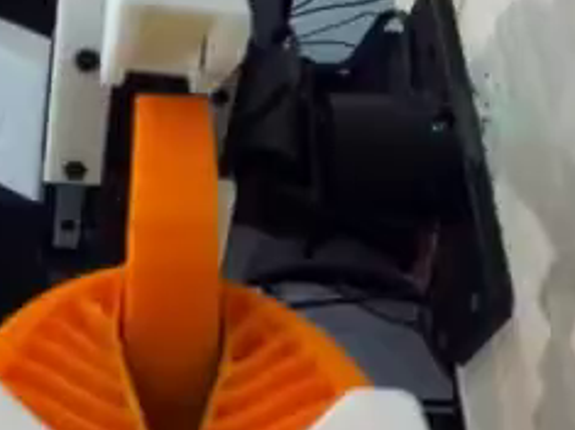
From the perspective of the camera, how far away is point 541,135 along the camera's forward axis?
38.4cm

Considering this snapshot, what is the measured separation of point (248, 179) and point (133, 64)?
162mm

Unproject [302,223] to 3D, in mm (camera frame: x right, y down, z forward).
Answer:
(6, 4, 426)

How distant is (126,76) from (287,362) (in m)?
0.114

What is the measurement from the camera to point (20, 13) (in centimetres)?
34.1

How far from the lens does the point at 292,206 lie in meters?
0.415

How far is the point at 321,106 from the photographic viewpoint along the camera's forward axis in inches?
16.73

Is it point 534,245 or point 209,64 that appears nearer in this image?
point 209,64

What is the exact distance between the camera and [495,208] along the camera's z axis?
1.377 ft

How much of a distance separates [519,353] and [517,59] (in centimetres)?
12.6

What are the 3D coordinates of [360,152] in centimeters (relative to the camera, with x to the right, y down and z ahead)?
(3.3, -2.9, 43.0)

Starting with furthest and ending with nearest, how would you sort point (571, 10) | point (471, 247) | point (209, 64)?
1. point (471, 247)
2. point (571, 10)
3. point (209, 64)

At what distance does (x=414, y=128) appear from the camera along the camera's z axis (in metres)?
0.440

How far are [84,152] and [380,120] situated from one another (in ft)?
0.614

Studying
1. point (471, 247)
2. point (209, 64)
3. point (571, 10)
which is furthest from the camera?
point (471, 247)

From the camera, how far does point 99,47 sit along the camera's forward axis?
270 mm

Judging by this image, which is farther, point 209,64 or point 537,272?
point 537,272

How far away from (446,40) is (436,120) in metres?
0.051

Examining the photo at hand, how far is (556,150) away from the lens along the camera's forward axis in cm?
37.0

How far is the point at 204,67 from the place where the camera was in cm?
24.3

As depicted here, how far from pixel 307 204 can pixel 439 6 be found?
0.142 m

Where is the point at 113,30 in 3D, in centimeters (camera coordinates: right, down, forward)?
(-4.6, -4.9, 23.5)
